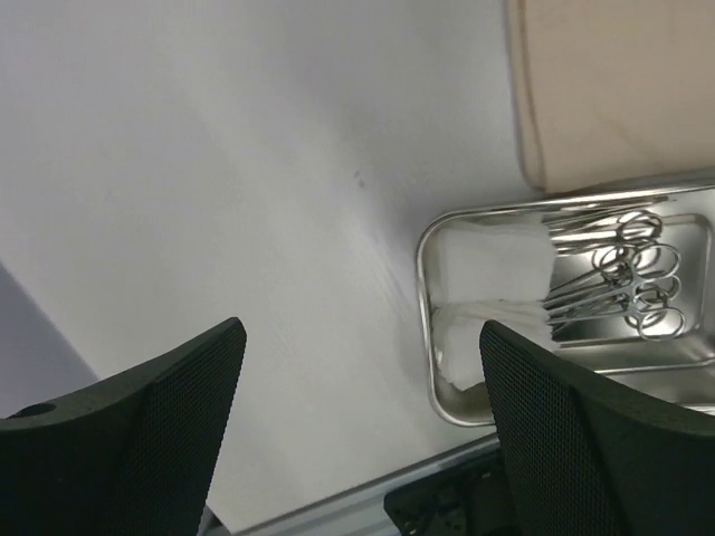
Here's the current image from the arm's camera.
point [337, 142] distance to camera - 0.297 m
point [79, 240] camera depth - 0.337 m
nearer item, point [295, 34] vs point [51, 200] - Point [295, 34]
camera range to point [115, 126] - 0.306 m
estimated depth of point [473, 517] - 0.337 m
